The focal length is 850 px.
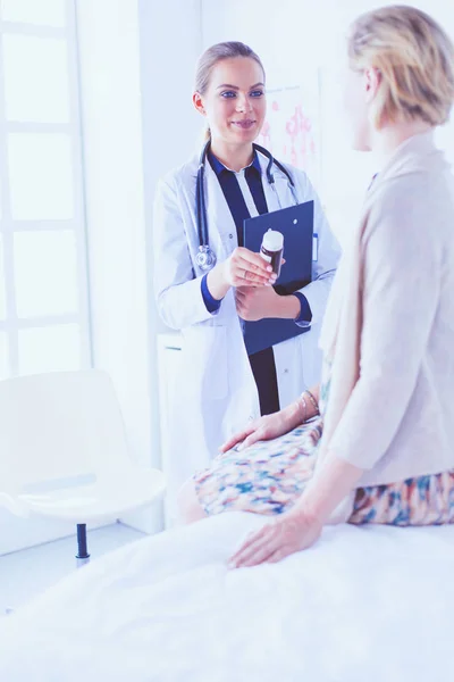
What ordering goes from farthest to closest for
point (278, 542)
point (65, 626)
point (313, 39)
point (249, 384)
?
point (313, 39) → point (249, 384) → point (278, 542) → point (65, 626)

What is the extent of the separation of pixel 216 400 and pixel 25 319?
4.31 feet

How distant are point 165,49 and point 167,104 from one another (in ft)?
0.63

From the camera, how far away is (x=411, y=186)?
3.59 ft

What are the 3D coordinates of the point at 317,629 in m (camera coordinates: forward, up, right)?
(0.89, -0.30, 0.09)

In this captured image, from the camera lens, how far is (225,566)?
1059 mm

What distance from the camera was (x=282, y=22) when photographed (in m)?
2.87

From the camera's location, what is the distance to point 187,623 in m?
0.91

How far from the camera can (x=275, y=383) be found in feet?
7.10

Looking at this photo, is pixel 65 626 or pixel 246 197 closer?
pixel 65 626

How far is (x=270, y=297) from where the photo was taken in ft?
6.68

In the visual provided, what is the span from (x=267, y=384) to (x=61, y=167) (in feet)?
5.21

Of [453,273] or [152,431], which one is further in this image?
[152,431]

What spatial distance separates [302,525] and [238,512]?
0.12 metres

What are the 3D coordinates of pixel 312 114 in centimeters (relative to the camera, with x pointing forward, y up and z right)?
(279, 75, 28)

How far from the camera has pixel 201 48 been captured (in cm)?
318

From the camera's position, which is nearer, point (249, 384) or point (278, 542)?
point (278, 542)

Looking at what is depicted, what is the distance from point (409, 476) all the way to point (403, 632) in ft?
0.95

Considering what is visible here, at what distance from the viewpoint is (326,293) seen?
84.0 inches

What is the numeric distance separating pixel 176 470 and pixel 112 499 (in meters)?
0.28

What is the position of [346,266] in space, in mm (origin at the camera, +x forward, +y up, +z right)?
(1160, 102, 164)

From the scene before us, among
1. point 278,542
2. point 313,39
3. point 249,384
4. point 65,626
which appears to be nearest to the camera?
point 65,626

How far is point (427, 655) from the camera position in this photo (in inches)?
33.4
